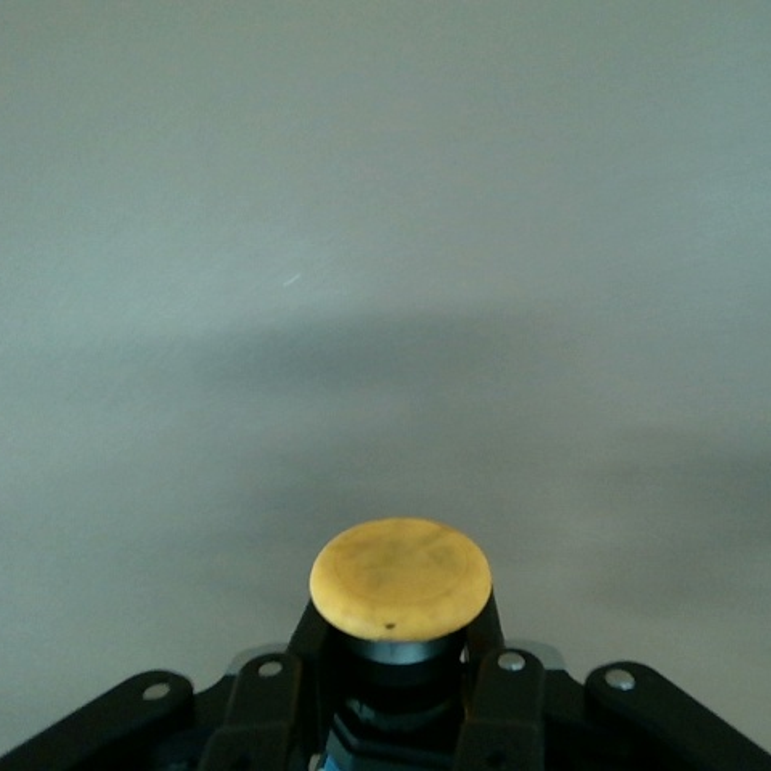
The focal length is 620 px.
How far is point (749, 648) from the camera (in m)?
0.256
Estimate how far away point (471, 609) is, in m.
0.128
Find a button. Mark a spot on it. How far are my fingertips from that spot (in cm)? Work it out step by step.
Where the fingertips would meet: pixel (404, 614), depth ≈ 16.4 cm
Button: pixel (399, 579), depth ≈ 13.3 cm
Ahead = object depth - fingertip depth = 13.3 - 16.4 = -3.1 cm
Right of the fingertips ≈ 0.1 cm
Down from the fingertips ≈ -1.9 cm
Total distance = √(ahead² + right² + down²) = √((-3.1)² + 0.1² + (-1.9)²) = 3.6 cm
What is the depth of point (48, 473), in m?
0.316
